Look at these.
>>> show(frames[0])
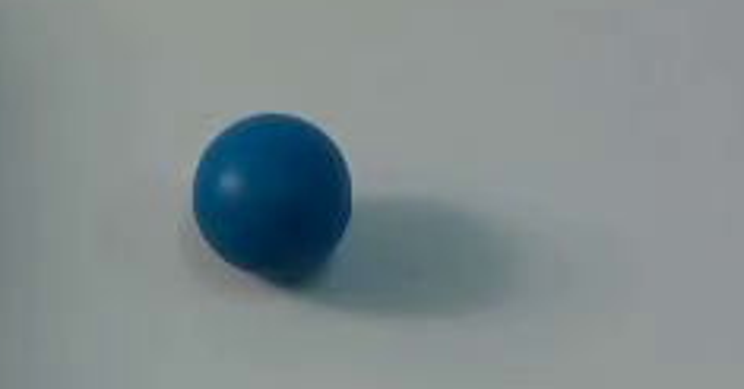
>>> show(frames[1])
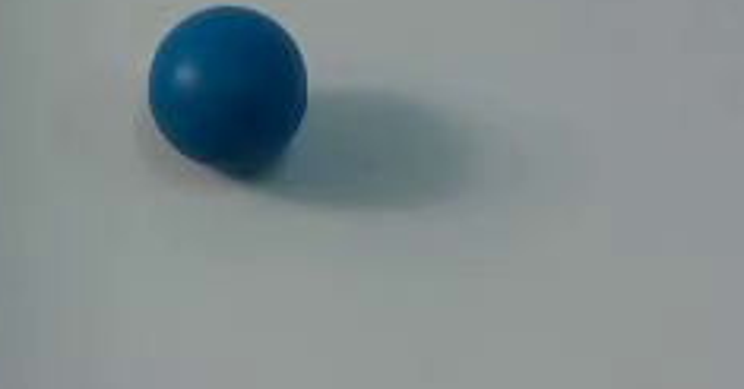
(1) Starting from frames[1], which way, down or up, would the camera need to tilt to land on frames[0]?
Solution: up
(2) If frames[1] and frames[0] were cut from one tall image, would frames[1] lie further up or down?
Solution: down
